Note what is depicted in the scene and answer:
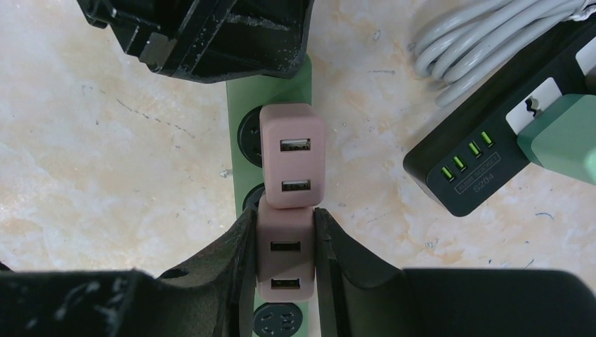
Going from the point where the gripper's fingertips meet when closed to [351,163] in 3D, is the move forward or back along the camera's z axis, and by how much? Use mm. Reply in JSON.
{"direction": "forward", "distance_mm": 64}

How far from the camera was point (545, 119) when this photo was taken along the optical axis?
6.95 inches

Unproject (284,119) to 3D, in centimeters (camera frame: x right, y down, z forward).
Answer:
(-0.5, -2.0, 11.9)

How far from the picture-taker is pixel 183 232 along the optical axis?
0.709 ft

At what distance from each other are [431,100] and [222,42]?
15.5 cm

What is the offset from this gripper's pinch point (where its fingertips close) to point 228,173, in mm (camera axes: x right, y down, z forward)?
(-43, -19, 56)

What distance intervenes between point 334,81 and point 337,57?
0.048ft

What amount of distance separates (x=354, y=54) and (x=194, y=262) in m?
0.156

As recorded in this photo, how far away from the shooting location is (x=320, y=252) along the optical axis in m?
0.103

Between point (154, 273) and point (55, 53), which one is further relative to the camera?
point (154, 273)

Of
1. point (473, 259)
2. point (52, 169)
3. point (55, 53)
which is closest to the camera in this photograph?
point (55, 53)

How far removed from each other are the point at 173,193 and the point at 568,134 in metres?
0.235

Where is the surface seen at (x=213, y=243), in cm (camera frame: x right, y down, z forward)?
(-2.7, 2.3, 9.6)

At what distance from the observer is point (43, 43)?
0.542 feet

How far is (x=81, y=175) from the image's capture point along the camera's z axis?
0.193 m

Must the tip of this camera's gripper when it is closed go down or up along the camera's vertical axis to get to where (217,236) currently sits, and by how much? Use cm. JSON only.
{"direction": "down", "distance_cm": 2.7}

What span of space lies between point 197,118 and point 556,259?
328mm

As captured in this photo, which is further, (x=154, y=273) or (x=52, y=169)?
(x=154, y=273)

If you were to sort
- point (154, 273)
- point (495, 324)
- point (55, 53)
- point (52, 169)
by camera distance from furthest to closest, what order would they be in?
point (154, 273), point (52, 169), point (55, 53), point (495, 324)

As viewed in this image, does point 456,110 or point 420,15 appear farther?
point 456,110

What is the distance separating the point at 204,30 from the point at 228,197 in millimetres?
144

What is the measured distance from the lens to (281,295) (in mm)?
131

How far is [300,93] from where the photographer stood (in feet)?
0.535

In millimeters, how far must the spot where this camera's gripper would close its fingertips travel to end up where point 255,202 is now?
35

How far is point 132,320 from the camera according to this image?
0.106 ft

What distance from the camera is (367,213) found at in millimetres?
229

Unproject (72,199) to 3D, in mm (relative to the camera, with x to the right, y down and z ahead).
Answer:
(-149, 19, 198)
